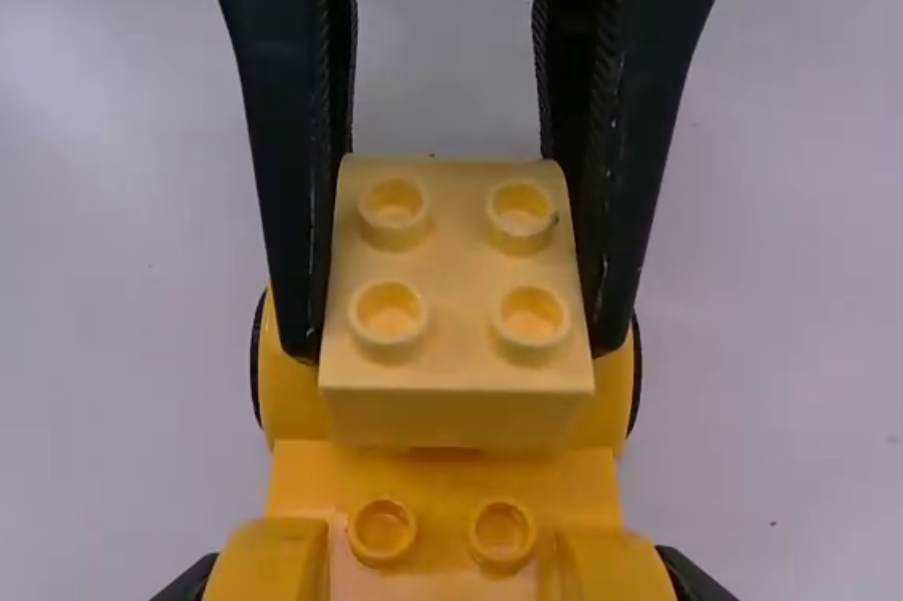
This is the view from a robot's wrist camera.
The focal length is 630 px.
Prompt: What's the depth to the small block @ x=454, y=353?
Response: I'd say 75 mm.

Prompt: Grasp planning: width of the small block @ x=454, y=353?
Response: About 32 mm across.

